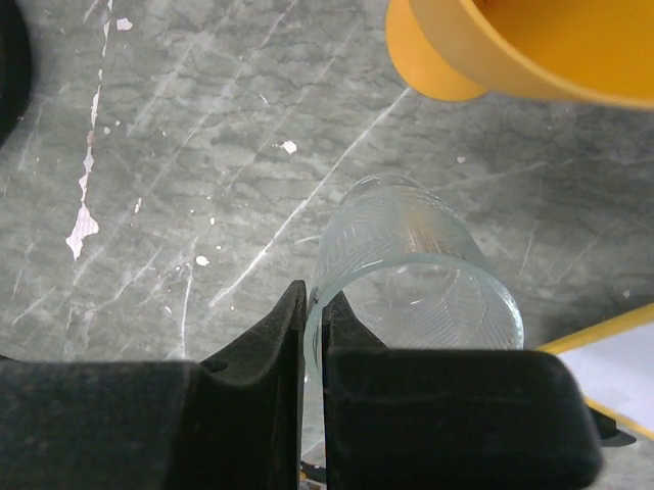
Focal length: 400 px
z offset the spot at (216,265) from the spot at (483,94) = 0.046 m
